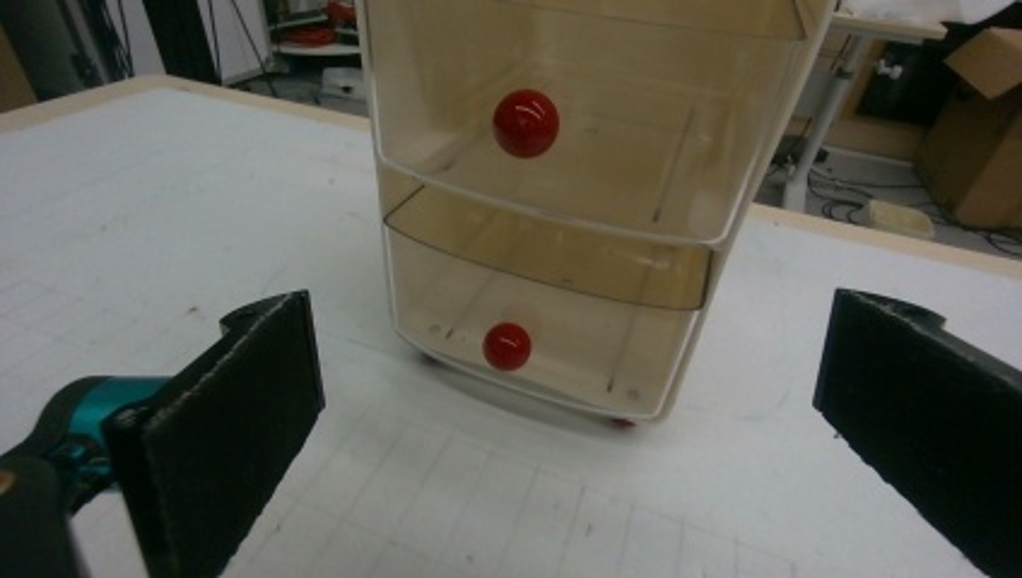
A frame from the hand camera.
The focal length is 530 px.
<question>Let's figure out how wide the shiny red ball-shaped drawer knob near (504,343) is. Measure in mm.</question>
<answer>17 millimetres</answer>
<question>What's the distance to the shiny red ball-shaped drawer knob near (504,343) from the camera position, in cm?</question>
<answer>18.1 centimetres</answer>
